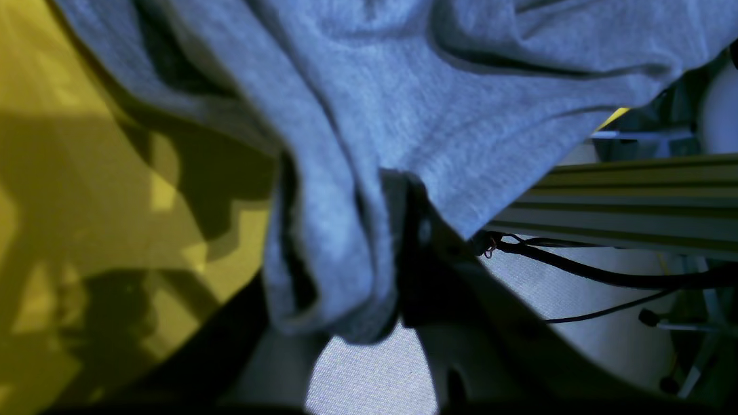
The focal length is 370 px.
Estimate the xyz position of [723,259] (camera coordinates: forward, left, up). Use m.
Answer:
(0.274, -0.271, -0.040)

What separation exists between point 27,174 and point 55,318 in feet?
0.171

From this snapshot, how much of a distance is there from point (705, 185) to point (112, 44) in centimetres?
36.6

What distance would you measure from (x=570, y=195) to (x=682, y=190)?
9.8 cm

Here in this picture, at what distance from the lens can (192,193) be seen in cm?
14.8

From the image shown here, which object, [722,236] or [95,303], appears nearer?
[95,303]

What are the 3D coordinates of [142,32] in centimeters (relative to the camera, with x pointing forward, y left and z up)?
(11.9, 7.2, 5.6)

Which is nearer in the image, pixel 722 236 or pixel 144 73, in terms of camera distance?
pixel 144 73

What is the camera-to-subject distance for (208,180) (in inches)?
5.91

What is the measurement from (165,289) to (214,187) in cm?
4.5

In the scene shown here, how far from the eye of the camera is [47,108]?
0.422ft

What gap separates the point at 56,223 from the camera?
0.432 feet

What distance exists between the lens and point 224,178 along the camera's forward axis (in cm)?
15.2

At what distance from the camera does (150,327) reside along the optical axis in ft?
0.474

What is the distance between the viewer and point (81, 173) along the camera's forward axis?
0.134 meters

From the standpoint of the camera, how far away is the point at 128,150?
139 mm

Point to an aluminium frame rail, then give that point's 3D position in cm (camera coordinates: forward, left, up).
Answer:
[663, 202], at (28.6, -23.3, 0.4)
